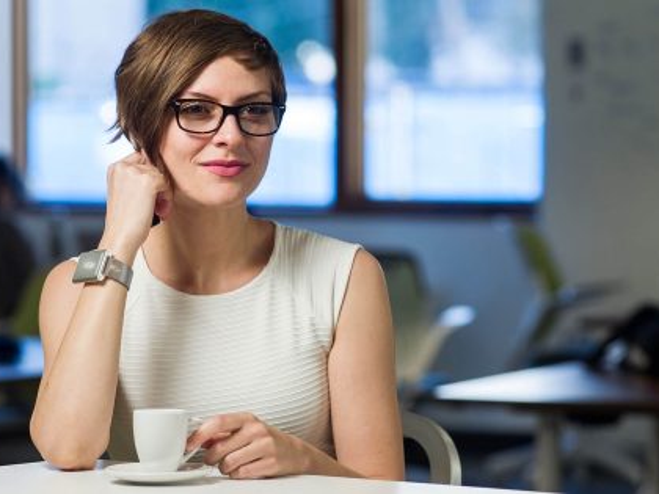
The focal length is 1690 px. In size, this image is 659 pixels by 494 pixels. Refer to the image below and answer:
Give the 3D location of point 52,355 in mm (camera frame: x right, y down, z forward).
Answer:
(-349, 136, 2144)

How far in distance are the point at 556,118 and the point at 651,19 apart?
0.63 metres

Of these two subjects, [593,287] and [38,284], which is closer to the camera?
[38,284]

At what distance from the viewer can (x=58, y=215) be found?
29.5 ft

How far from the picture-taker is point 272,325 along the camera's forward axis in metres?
2.20

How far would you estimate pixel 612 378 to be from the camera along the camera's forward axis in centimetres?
389

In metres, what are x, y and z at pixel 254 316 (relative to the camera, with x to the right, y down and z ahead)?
(-0.10, 0.09, 2.20)

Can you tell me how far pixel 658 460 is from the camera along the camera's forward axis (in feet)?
14.1

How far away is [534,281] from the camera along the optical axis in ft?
25.4

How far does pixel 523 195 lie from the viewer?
328 inches

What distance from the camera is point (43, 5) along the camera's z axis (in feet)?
30.7

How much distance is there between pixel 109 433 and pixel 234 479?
25 cm

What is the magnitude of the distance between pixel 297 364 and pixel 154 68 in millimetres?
422

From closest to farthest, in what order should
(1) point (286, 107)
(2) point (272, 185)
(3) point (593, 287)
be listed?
(1) point (286, 107) → (3) point (593, 287) → (2) point (272, 185)

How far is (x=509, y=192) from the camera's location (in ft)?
27.4

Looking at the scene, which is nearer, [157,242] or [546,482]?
[157,242]

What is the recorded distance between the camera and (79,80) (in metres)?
9.19

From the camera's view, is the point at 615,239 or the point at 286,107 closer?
the point at 286,107

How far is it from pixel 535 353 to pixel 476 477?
571 mm

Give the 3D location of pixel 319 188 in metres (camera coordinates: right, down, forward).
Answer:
(-0.05, -0.30, 8.67)

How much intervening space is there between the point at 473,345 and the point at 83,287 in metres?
6.29

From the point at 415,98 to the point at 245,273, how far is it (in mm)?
6279

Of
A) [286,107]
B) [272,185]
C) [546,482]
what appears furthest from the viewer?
[272,185]
